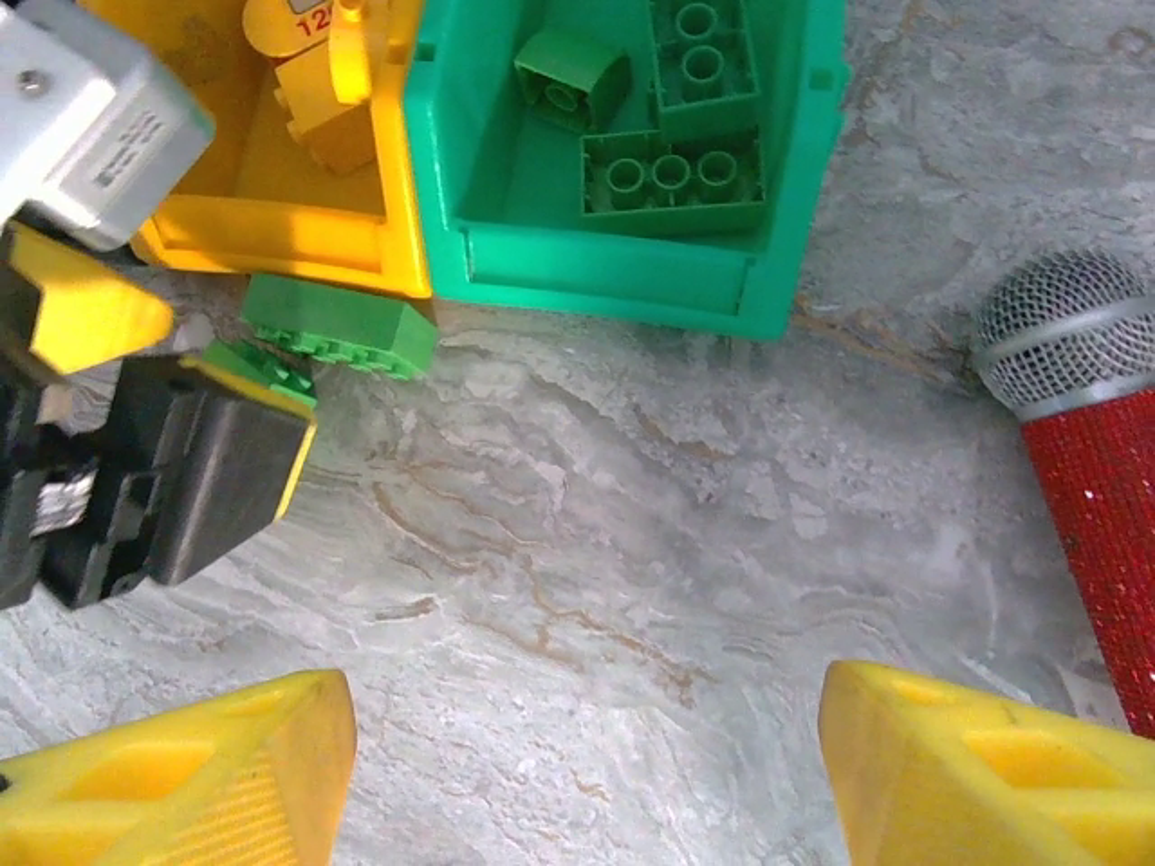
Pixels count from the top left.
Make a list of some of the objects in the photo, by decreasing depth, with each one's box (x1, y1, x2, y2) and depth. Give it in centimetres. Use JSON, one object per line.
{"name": "green plastic bin", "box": [404, 0, 850, 339], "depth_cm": 26.9}
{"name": "yellow toy brick", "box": [274, 41, 375, 175], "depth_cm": 26.9}
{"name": "green toy brick", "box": [583, 132, 767, 236], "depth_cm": 25.3}
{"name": "green toy brick", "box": [242, 274, 439, 379], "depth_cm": 25.2}
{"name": "yellow plastic bin", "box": [81, 0, 431, 298], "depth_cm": 24.6}
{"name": "green toy brick", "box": [514, 29, 632, 134], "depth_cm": 24.6}
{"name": "green toy brick", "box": [650, 0, 762, 141], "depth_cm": 23.2}
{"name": "yellow toy brick", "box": [11, 224, 173, 375], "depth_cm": 22.2}
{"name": "red microphone", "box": [975, 251, 1155, 738], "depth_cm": 19.4}

